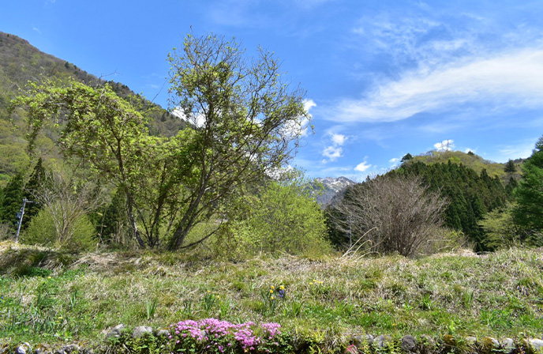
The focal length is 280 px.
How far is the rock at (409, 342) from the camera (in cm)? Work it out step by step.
Opposite edges: (408, 334), (408, 352)
True size ≈ 16.2 cm
Size in pixels = 352 - 334 = 18 px
Distance = focal length × true size / size in pixels = 280 × 16.2 / 18 = 252.0 cm
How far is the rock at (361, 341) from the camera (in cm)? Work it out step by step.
Opposite edges: (352, 339), (373, 339)
True size ≈ 20.1 cm
Size in pixels = 373 - 352 = 21 px
Distance = focal length × true size / size in pixels = 280 × 20.1 / 21 = 268.0 cm
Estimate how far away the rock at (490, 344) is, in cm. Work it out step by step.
Opposite edges: (482, 344), (499, 344)
True size ≈ 15.8 cm
Size in pixels = 499 - 482 = 17 px
Distance = focal length × true size / size in pixels = 280 × 15.8 / 17 = 260.2 cm
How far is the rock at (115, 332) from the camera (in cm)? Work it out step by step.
Opposite edges: (105, 338), (125, 325)
True size ≈ 23.3 cm
Size in pixels = √((125 - 105)² + (338 - 325)²) = 24 px
Distance = focal length × true size / size in pixels = 280 × 23.3 / 24 = 271.8 cm
